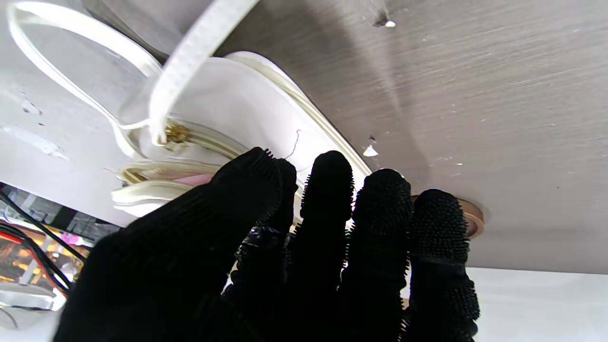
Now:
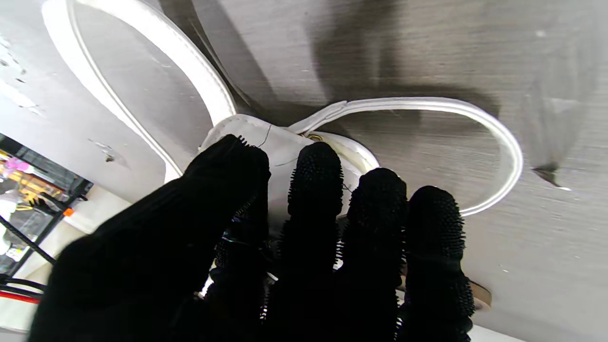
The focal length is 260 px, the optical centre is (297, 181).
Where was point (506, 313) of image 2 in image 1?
[515, 236]
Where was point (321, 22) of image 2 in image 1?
out of view
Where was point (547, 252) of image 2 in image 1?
[466, 121]
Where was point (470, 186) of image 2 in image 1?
[355, 70]
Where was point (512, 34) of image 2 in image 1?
out of view
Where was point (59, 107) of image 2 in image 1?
[73, 141]
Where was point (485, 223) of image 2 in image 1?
[396, 108]
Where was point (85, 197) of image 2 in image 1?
hidden
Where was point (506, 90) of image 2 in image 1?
out of view
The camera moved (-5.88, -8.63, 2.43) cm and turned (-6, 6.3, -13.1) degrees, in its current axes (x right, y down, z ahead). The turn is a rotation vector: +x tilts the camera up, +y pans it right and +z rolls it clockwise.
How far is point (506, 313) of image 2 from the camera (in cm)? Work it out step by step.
Match in image 1: (515, 236)
Lens distortion: small
Corrected for the turn = (515, 236) rotated by (6, -6.3, 13.1) degrees = (453, 245)
Parallax in y = 245 - 313 = -68 px
Pixels from centre = 245 - 181 = 64 px
Depth = (focal length * move down - pixels from centre * move ahead) / parallax = (260 * (-8.63) - 64 * 2.43) / (-68) = (-2243.8 - 155.52) / (-68) = -2399.32 / (-68) = 35.3 cm
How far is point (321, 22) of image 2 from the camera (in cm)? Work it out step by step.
Match in image 1: out of view, so can't triangulate
Estimated depth ~ 9.7 cm
